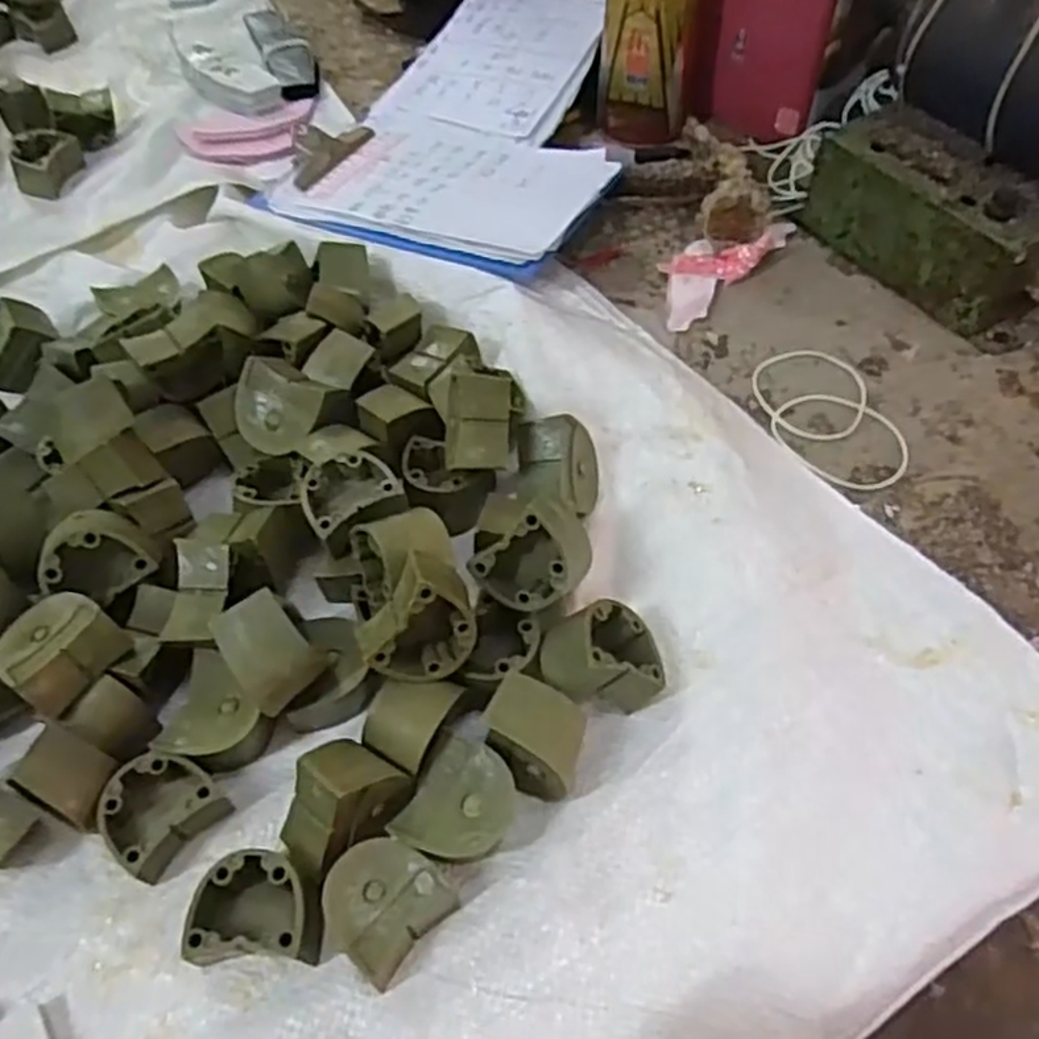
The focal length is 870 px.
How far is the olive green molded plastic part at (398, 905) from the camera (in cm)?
34.1
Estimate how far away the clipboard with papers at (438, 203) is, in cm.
59.5
